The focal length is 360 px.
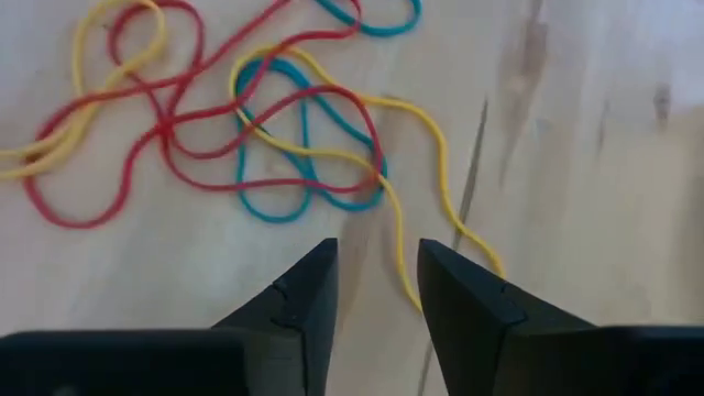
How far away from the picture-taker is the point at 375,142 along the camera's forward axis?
150 millimetres

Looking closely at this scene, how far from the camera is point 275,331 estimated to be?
5.6 centimetres

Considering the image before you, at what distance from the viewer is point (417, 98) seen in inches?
6.23

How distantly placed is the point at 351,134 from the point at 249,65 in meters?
0.053

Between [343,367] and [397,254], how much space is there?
47mm

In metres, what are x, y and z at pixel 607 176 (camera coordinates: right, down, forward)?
(0.117, -0.009, 0.161)

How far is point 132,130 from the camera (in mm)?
141

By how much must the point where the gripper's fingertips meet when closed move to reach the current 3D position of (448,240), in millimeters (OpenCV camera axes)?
(30, -1, 37)

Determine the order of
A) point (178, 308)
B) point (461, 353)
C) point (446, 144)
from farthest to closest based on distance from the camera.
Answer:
point (446, 144), point (178, 308), point (461, 353)

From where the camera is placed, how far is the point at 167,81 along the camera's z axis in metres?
0.147

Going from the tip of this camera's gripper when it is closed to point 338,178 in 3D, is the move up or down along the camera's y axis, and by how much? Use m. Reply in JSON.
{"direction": "up", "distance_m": 0.026}

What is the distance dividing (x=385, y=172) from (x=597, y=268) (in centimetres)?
10.0

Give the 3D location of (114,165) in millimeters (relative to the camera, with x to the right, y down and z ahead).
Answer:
(-91, -12, 137)

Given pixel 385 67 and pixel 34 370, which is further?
pixel 385 67

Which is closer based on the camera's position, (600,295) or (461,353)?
(461,353)

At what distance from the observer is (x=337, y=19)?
0.162 m

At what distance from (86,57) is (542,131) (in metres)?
0.198

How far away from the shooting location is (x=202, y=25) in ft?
0.506

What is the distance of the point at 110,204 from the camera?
0.134m

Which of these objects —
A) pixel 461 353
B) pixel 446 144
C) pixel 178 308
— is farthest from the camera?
pixel 446 144

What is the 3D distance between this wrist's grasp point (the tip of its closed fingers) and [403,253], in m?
0.036

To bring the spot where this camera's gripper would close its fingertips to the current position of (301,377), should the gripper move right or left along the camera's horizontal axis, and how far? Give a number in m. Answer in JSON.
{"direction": "left", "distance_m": 0.018}

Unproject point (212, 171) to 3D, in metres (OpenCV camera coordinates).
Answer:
(-0.054, -0.010, 0.141)

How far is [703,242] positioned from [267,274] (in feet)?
0.630

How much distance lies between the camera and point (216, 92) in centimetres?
14.8

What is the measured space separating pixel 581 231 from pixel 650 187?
4.3cm

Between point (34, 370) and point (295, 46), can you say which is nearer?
point (34, 370)
